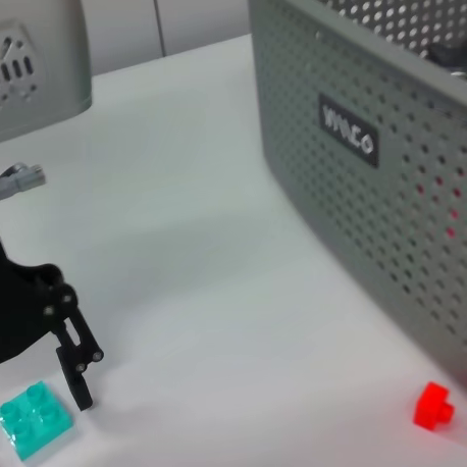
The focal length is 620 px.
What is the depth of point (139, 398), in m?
0.329
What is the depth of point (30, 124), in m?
0.196
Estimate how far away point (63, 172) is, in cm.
52.2
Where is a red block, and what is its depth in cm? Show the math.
Position in the image: (431, 407)
Opposite edges: (425, 428), (445, 388)
Size in pixels = √((445 − 425)² + (428 − 388)²) = 45 px
Real size ≈ 2.1 cm
Distance = focal length × real size ÷ size in pixels = 620 × 2.1 ÷ 45 = 28.9 cm
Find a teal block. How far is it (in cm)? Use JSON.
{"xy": [34, 421], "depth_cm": 31.9}
